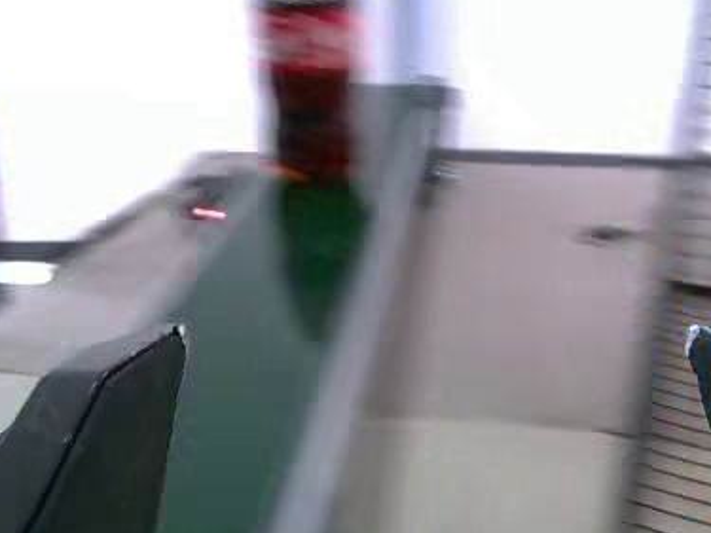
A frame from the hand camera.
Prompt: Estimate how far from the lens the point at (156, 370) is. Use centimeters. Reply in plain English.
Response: The point at (156, 370) has a depth from the camera of 9.2 cm.

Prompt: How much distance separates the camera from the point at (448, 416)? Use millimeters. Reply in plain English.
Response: The point at (448, 416) has a depth from the camera of 368 mm.

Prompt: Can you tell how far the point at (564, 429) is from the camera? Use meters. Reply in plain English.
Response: The point at (564, 429) appears at a camera distance of 0.349 m.

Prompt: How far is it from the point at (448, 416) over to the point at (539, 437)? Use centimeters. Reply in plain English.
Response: A straight line from the point at (448, 416) to the point at (539, 437) would be 4.6 cm long.

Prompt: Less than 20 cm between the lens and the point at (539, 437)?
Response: No

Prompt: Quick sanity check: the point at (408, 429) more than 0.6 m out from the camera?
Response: No

